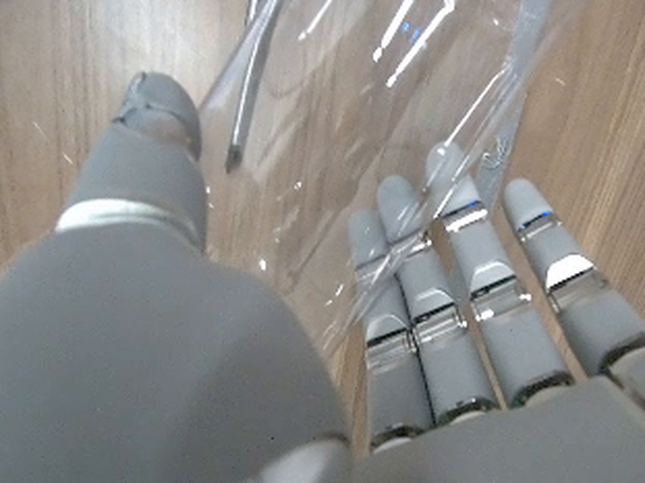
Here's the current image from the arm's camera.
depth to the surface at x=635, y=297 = 329 mm.
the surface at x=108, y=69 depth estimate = 271 mm.
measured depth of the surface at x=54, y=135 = 278 mm.
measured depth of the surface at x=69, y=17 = 265 mm.
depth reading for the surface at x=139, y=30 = 267 mm.
